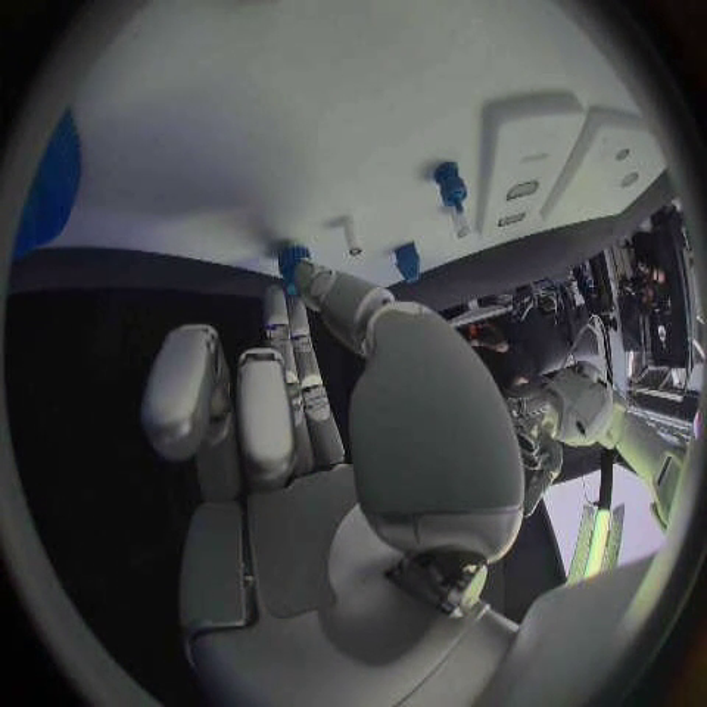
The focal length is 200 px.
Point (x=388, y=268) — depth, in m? About 0.201 m
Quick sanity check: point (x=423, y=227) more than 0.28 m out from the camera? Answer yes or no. No
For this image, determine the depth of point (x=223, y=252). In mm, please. About 104 mm
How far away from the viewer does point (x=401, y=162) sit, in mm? About 77 mm
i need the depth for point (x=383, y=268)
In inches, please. About 7.8 in
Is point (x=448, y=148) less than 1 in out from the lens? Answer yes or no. No
